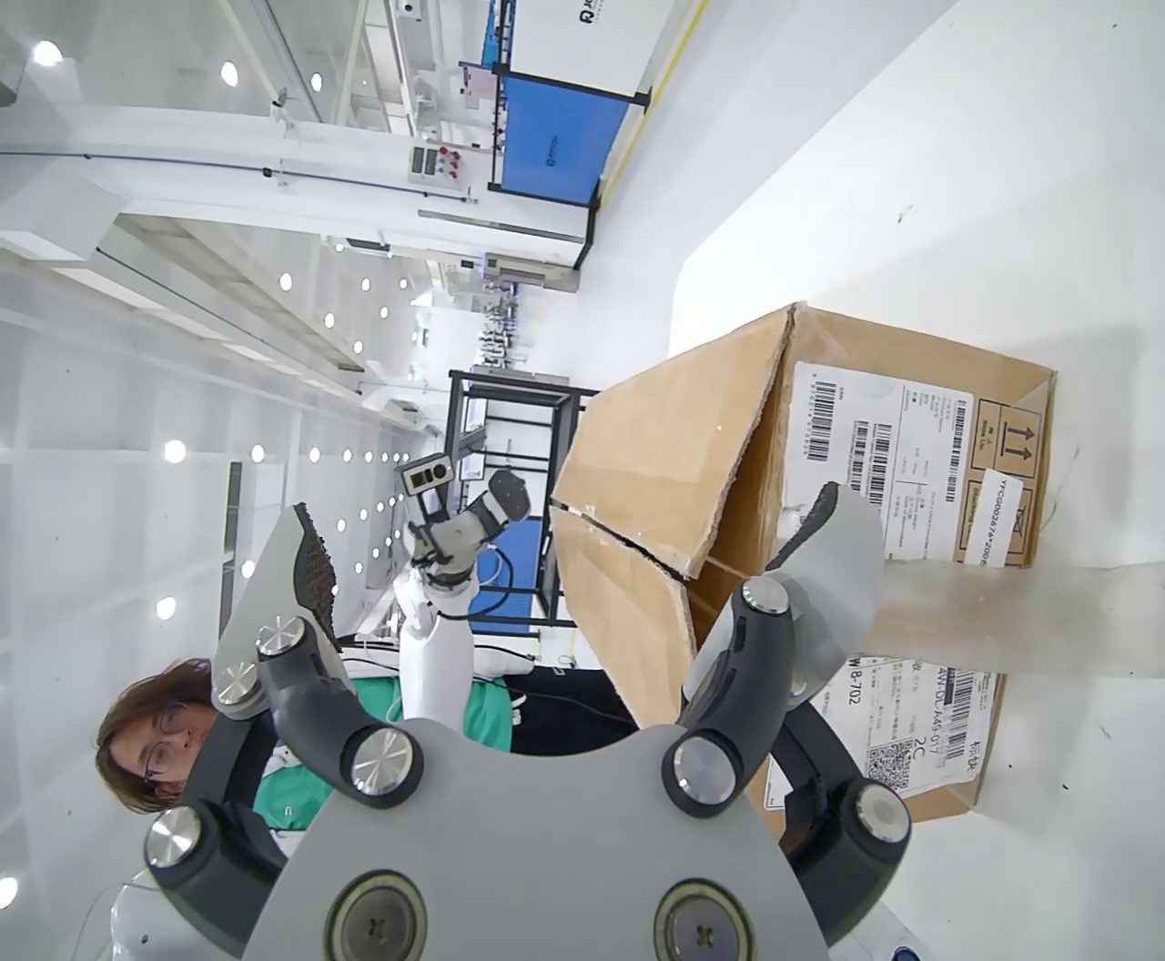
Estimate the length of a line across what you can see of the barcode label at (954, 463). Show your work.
Actual size ≈ 4.5 cm
Opposite edges: (950, 503), (962, 401)
Size in pixels = √((962 - 950)² + (503 - 401)²) = 103 px
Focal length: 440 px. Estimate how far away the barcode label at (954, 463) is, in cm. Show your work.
Distance from the camera = focal length × actual size / size in pixels = 440 × 4.5 / 103 = 19.2 cm
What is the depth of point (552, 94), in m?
3.219
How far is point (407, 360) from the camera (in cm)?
585.9
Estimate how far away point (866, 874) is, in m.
0.061
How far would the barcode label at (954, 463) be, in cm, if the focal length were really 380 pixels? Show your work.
Distance from the camera = focal length × actual size / size in pixels = 380 × 4.5 / 103 = 16.6 cm
